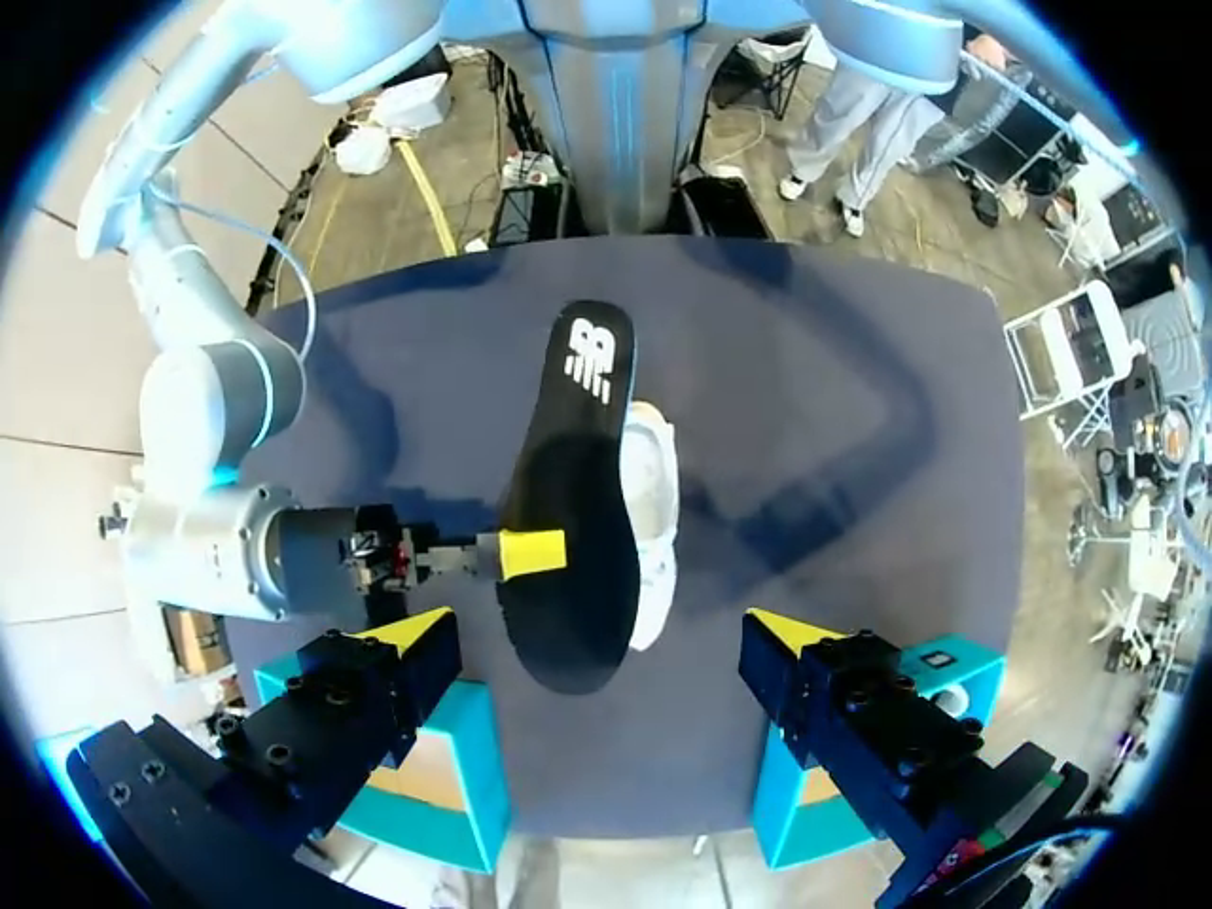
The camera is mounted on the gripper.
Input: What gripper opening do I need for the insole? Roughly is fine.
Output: 0.07 m.
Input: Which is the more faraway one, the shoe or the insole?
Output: The shoe.
